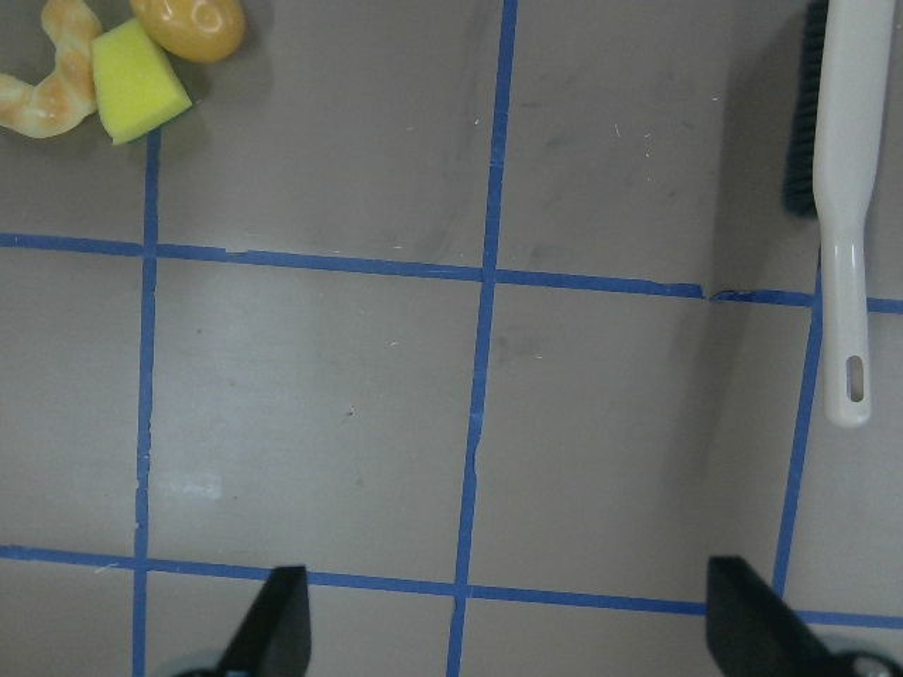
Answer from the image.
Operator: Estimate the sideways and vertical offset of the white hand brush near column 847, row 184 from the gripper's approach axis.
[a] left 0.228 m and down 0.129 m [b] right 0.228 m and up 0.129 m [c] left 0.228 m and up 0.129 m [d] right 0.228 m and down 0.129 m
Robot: b
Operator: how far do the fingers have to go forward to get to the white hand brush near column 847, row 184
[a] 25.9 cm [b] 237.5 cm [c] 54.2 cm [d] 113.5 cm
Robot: a
